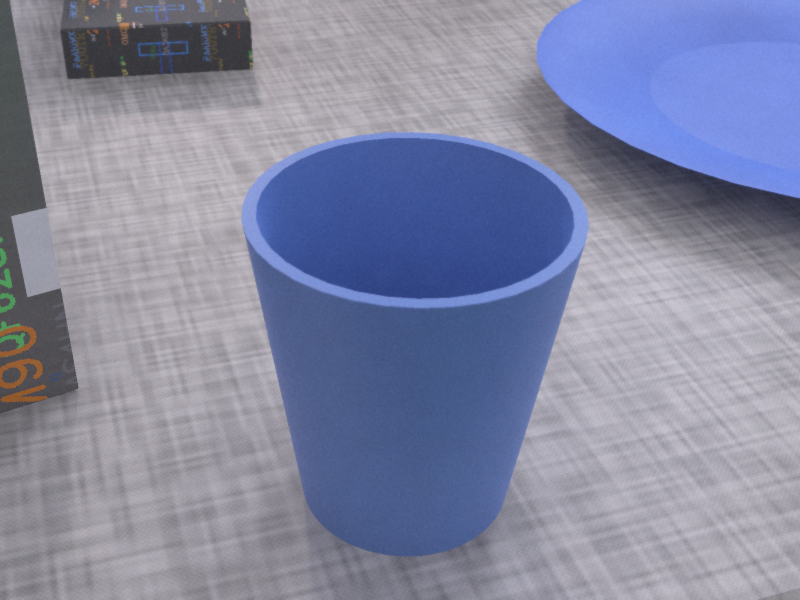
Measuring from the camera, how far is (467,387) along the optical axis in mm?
222

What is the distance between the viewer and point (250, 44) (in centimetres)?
48.2

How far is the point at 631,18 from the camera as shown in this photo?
1.700ft

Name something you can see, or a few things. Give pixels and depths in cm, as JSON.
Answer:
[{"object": "cup", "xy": [410, 371], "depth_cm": 21.6}]

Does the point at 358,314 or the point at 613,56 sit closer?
the point at 358,314

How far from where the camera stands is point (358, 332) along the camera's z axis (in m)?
0.212

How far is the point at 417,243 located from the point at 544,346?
5.5cm

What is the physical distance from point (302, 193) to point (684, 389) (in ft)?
0.419

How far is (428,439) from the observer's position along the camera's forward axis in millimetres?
231

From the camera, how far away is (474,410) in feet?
0.748

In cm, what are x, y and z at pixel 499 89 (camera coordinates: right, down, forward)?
(4.3, -9.1, 47.9)

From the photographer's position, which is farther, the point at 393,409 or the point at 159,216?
the point at 159,216

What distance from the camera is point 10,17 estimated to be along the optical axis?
24.4 cm

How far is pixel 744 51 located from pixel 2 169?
1.202 feet

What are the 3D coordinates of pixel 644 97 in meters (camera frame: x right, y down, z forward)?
(0.102, -0.085, 0.463)

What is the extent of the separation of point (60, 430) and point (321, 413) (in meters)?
0.093

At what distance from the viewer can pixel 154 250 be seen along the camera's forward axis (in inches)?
14.38

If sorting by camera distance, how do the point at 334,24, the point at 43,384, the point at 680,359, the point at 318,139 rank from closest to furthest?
the point at 43,384 → the point at 680,359 → the point at 318,139 → the point at 334,24
